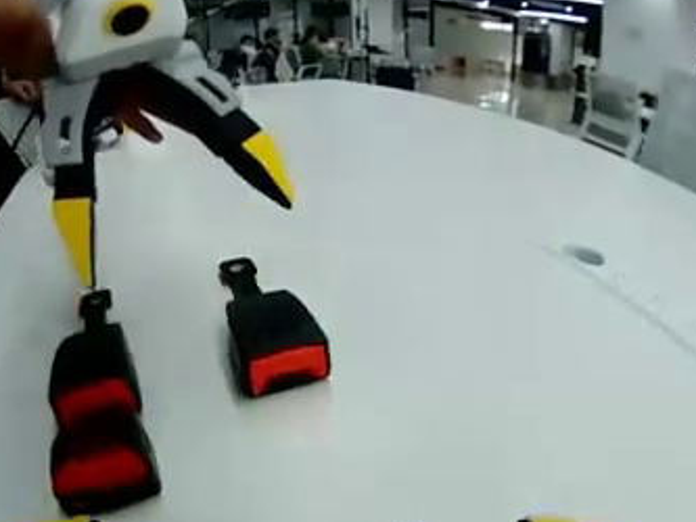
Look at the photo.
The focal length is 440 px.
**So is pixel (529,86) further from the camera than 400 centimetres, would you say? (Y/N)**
Y

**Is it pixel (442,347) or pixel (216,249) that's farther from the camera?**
pixel (216,249)

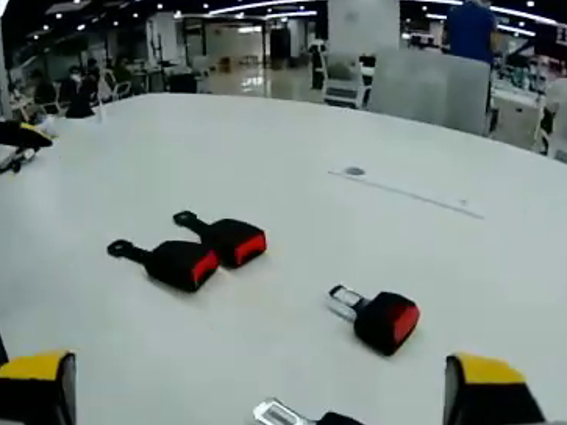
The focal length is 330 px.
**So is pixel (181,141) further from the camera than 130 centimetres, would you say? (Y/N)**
N

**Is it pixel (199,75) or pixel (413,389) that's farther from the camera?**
pixel (199,75)

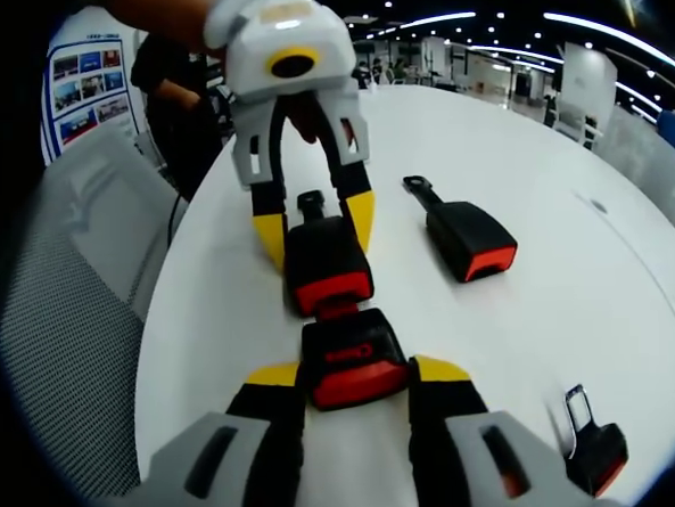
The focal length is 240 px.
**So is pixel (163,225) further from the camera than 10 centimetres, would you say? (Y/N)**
Y

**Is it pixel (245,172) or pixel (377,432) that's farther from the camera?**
pixel (245,172)

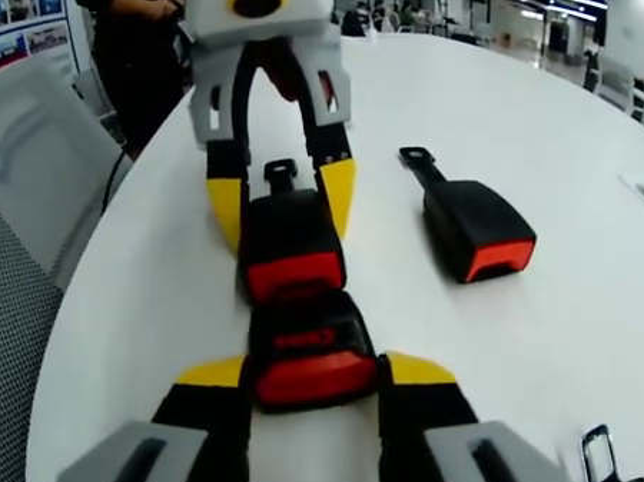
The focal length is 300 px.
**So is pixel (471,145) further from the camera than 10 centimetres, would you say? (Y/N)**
Y

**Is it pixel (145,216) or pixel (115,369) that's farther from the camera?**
pixel (145,216)

